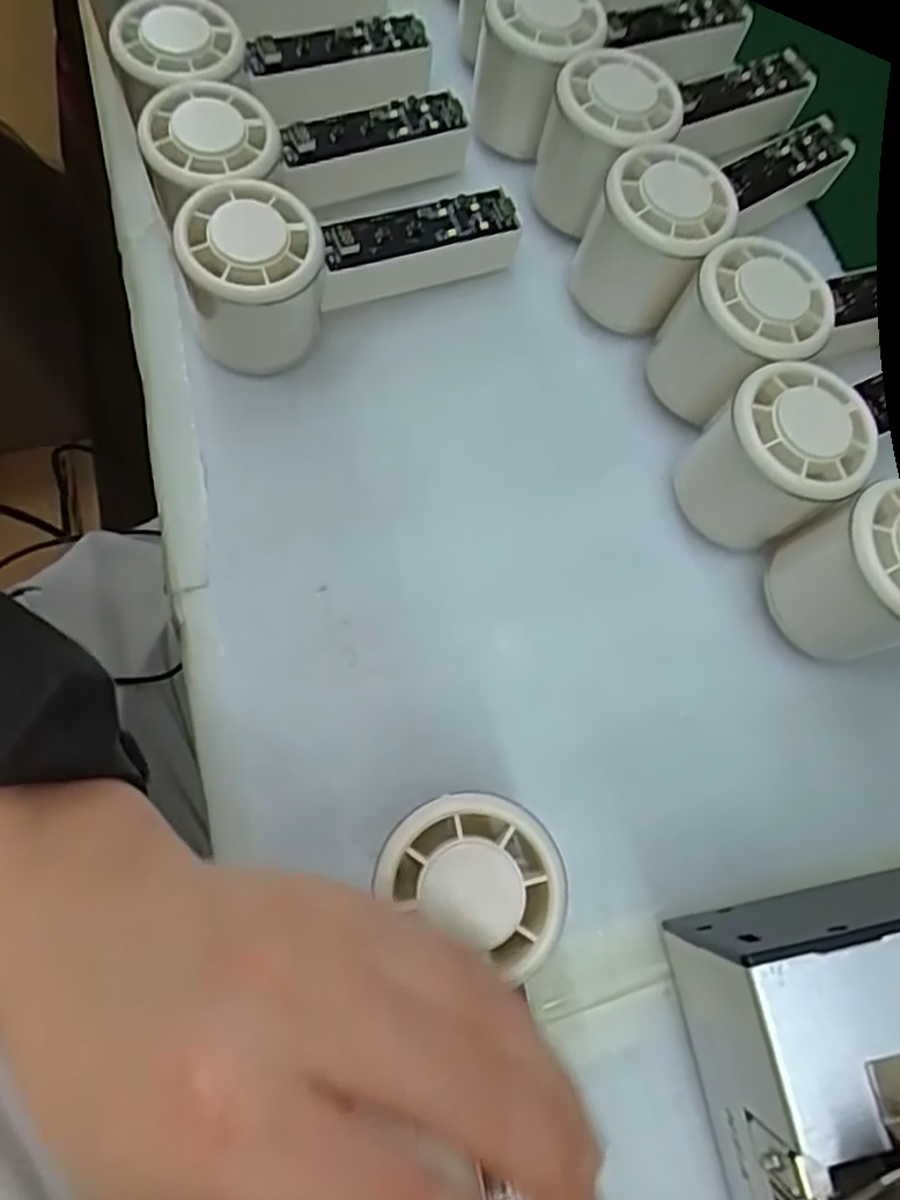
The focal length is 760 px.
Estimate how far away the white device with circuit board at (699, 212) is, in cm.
35.4
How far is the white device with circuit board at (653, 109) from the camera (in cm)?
37.2
